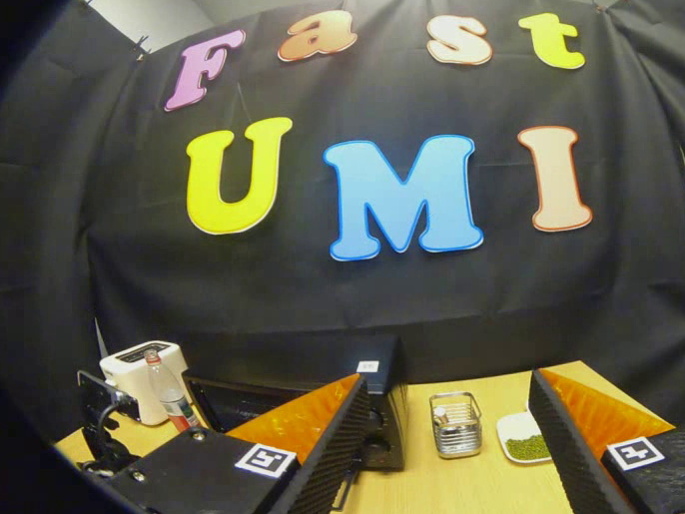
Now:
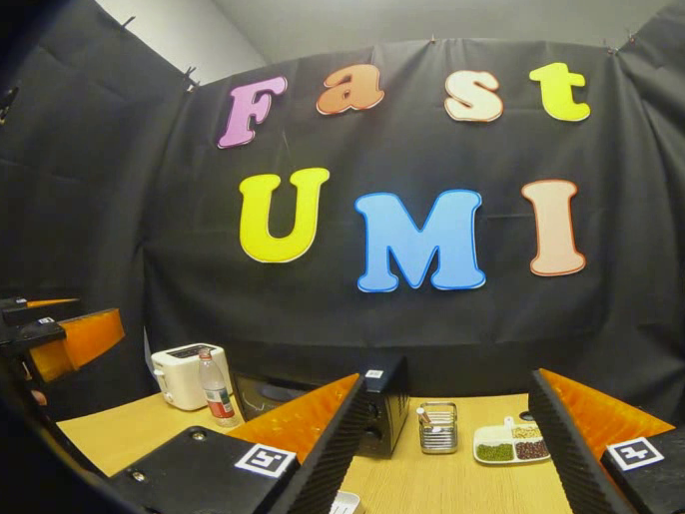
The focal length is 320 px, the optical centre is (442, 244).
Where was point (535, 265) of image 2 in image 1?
[538, 220]
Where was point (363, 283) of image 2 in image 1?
[338, 251]
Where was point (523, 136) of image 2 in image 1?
[516, 81]
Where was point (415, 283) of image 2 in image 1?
[401, 247]
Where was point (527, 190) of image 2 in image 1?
[524, 136]
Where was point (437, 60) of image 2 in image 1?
[417, 6]
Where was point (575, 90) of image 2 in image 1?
[568, 39]
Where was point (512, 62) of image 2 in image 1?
[499, 10]
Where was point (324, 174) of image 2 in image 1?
[285, 124]
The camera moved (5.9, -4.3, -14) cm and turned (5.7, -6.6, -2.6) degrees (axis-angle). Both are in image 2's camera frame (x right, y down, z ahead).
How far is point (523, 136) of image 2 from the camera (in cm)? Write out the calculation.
Same point in image 1: (516, 81)
Lens distortion: too large to triangulate
Depth ≈ 90.5 cm
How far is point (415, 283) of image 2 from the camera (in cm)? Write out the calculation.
Same point in image 1: (401, 247)
Lens distortion: small
Corrected for the turn = (401, 247) rotated by (-5.7, 6.6, 2.6) degrees = (437, 278)
Shift in x = 437 - 415 = 22 px
Pixels from centre = 437 - 442 = -5 px
Depth = (focal length × move right - pixels from centre × move ahead) / shift = (320 × 5.9 - (-5) × (-14)) / 22 = (1888 - 70) / 22 = 1818 / 22 = 82.6 cm
